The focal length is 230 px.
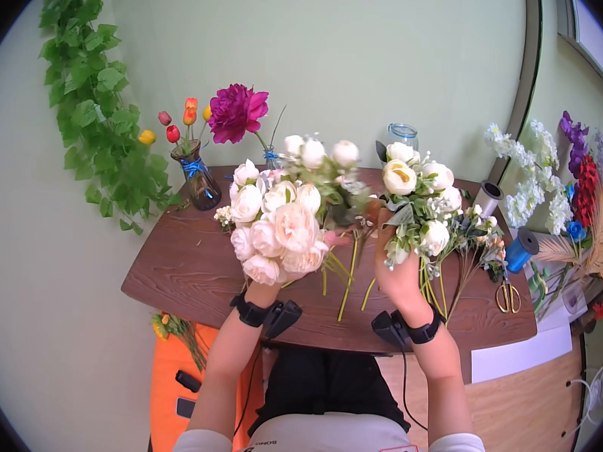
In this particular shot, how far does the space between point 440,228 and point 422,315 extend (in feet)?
0.453

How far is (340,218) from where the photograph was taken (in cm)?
27.7

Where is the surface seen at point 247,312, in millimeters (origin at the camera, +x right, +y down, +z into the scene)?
(-75, 119, 298)

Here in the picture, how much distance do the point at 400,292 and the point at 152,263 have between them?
658 millimetres

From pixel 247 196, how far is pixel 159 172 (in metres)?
0.750

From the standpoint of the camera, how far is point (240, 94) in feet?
1.400

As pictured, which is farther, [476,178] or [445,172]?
[476,178]

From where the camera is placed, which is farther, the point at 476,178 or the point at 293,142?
the point at 476,178

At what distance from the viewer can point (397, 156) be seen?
0.186m

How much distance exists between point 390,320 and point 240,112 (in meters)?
0.473

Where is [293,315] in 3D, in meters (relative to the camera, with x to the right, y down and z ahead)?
(-0.012, 0.130, 0.320)

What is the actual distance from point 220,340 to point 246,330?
0.046 metres

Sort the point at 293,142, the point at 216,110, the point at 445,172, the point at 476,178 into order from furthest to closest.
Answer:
the point at 476,178 > the point at 216,110 > the point at 293,142 > the point at 445,172

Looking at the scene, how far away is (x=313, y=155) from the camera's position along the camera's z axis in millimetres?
206

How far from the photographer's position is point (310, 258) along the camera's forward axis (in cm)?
18.8

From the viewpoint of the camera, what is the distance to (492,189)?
1.724ft

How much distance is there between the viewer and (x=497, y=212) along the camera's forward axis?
23.78 inches

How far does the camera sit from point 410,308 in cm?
23.6

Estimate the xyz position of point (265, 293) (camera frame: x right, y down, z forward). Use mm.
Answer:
(-48, 90, 298)

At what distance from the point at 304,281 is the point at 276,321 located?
0.184 metres

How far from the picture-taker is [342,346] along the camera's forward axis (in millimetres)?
404

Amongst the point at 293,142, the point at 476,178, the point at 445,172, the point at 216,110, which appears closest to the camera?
the point at 445,172
